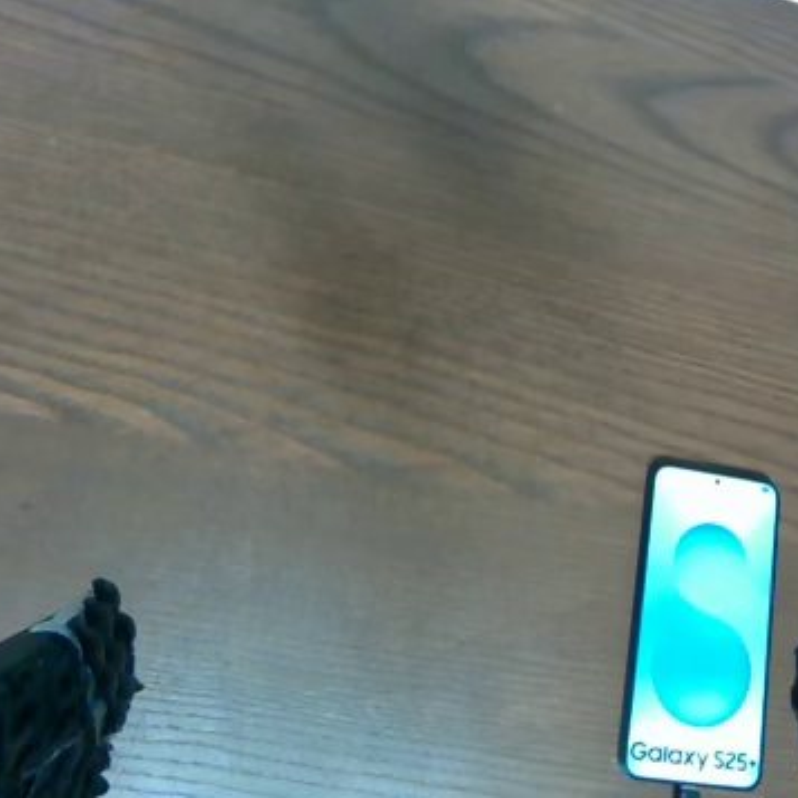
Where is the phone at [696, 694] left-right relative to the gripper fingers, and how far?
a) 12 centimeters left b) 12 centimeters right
b

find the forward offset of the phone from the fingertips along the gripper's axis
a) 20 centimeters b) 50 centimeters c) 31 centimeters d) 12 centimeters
a

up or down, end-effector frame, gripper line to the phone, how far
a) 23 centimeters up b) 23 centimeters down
b

